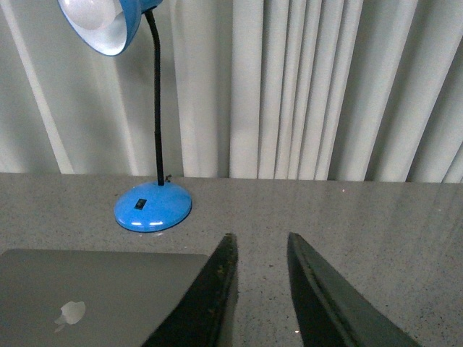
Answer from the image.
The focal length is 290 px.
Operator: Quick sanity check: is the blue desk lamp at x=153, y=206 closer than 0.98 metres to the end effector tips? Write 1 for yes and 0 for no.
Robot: 1
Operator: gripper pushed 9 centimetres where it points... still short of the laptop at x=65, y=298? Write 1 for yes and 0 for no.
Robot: 1
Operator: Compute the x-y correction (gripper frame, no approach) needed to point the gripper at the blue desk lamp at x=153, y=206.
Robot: Left 14.3 centimetres; down 22.1 centimetres.
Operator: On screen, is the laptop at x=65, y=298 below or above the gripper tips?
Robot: Below.
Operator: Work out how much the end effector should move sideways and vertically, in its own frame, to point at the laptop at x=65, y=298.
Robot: Left 21.8 centimetres; down 24.2 centimetres.
